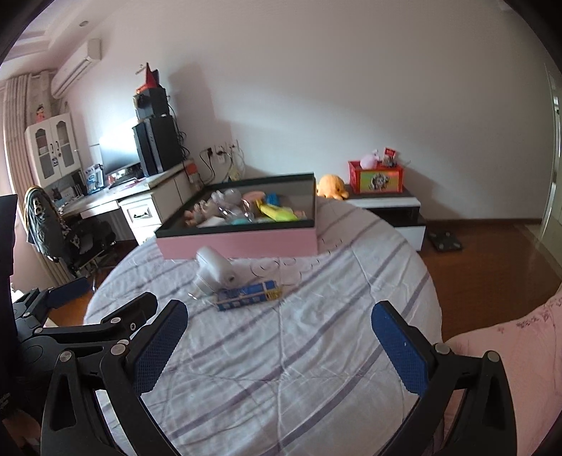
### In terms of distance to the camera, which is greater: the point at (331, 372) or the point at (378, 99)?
the point at (378, 99)

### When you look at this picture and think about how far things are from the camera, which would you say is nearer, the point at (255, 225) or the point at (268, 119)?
the point at (255, 225)

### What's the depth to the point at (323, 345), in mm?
186 mm

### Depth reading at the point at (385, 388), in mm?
133 mm

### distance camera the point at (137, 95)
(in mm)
985 mm

